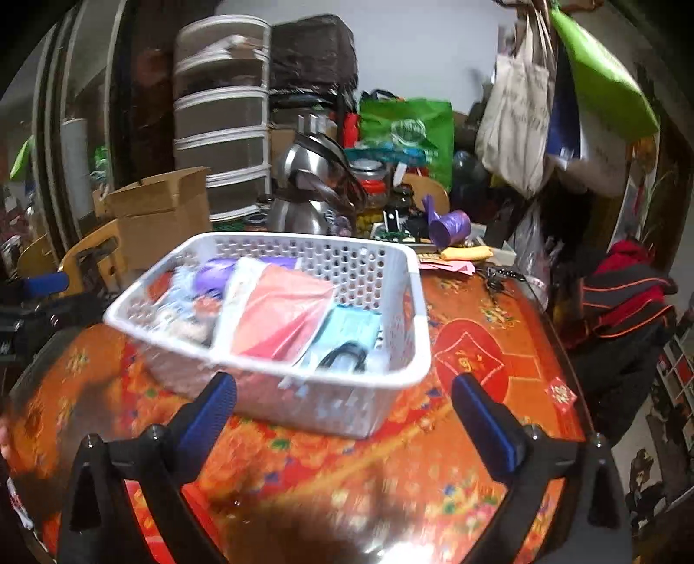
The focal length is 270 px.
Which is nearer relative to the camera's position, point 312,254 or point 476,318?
point 312,254

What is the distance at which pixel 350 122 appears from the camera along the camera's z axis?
957 millimetres

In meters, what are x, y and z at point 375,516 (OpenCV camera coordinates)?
(0.029, 0.197, 0.179)

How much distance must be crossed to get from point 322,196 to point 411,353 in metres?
0.31

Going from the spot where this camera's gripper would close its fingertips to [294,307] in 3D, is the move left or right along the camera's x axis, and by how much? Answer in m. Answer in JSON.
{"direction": "left", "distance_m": 0.049}

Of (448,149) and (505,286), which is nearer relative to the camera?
(505,286)

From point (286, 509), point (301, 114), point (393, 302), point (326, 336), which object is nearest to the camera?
point (286, 509)

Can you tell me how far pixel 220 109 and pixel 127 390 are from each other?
0.57 metres

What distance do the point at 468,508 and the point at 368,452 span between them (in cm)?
12.3

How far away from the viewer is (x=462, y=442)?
0.779ft

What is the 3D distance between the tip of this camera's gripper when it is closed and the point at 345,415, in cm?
9.7

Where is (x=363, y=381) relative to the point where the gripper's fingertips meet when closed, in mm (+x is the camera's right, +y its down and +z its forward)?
(11, 16, 32)

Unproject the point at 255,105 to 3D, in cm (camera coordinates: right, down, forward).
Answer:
(-20.6, -44.8, 47.4)

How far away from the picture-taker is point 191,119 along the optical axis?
0.43 m

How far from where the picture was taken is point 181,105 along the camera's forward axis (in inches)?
15.84

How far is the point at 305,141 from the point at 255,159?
24.9cm

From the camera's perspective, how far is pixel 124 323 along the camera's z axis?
18.7 cm

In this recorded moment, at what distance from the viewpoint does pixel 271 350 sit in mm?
237

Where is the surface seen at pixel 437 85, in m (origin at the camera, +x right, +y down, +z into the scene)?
(0.473, -1.069, 0.955)

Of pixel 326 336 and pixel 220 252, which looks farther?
pixel 220 252

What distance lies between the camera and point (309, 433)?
25.2 centimetres

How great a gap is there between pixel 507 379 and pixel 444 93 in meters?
1.35

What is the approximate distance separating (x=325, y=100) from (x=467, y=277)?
79.5 centimetres

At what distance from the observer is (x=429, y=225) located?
0.56 m

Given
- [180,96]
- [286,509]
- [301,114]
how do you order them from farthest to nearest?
[301,114] > [180,96] > [286,509]

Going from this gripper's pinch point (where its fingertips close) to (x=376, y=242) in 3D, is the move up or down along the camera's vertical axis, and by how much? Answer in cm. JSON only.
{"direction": "up", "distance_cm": 10.6}

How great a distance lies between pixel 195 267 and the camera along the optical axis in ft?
1.13
